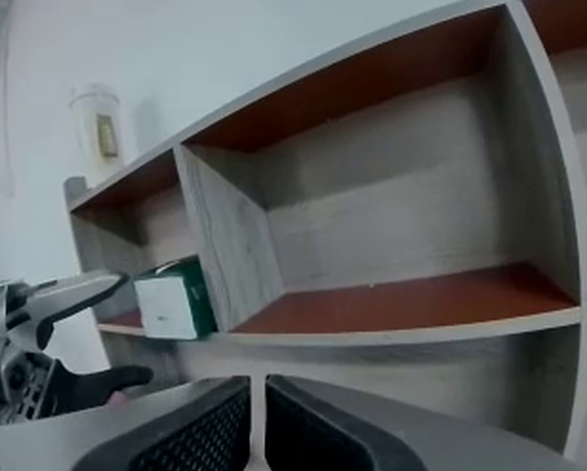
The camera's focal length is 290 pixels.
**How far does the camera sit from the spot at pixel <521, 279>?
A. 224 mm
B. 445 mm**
A

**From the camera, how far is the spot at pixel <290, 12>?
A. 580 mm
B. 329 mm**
B

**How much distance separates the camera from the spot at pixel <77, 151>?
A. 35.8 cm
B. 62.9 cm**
B

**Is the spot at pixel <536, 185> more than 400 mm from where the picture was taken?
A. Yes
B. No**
B

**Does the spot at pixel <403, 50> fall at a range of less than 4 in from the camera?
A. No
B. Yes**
A

